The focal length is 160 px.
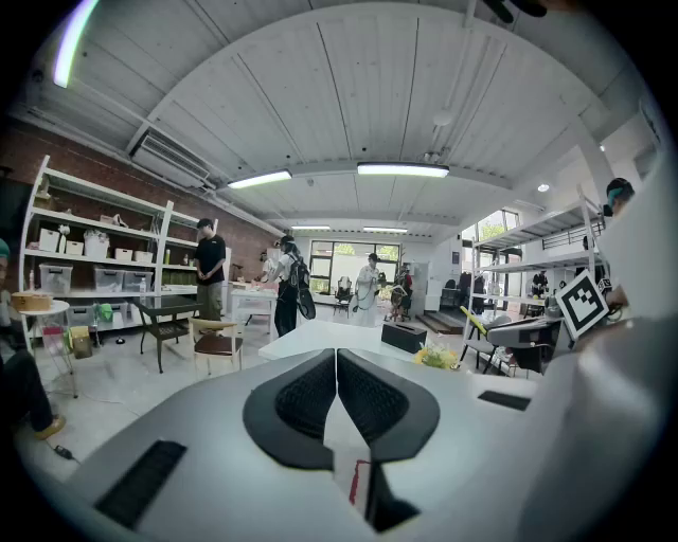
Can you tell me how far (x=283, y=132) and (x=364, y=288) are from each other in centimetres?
270.9

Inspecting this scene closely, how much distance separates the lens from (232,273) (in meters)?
3.784

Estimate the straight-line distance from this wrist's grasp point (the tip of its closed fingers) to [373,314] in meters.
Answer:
2.944

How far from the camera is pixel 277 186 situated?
3031mm

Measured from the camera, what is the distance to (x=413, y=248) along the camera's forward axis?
195.37 inches

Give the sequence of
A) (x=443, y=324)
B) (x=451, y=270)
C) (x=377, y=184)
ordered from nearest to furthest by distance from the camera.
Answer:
1. (x=377, y=184)
2. (x=443, y=324)
3. (x=451, y=270)

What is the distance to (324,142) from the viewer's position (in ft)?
5.898

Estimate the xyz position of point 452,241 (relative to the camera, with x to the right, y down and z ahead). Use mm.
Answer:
(3994, -1067, 4758)

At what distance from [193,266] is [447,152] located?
438.9 centimetres

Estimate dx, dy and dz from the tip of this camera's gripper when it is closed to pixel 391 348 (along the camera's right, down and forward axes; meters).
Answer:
(0.263, 0.326, 0.618)

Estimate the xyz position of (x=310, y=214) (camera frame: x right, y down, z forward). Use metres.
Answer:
(-0.717, -1.612, 4.216)

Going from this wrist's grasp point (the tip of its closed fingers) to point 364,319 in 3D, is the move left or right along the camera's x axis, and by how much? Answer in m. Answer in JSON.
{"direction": "right", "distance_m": 0.506}

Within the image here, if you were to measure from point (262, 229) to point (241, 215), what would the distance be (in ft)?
3.991

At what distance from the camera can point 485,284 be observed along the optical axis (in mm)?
4059

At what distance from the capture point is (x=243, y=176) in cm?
256.8

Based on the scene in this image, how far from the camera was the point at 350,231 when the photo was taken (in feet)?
16.197

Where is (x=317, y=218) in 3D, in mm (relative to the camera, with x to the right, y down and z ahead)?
(-534, -1473, 4185)

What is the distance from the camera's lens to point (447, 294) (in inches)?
191.57

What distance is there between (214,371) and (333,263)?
4192mm

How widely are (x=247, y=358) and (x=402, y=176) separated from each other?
3.551m

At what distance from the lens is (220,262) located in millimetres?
1995

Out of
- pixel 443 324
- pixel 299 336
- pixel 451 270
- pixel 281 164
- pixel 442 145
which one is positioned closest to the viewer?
pixel 299 336

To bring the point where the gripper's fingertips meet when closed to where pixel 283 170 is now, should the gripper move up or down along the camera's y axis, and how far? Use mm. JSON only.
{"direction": "up", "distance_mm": 1508}

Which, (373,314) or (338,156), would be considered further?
(373,314)

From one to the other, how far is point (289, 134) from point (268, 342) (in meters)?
2.964

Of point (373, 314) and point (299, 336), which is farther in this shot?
point (373, 314)

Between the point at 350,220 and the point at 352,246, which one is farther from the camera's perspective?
the point at 352,246
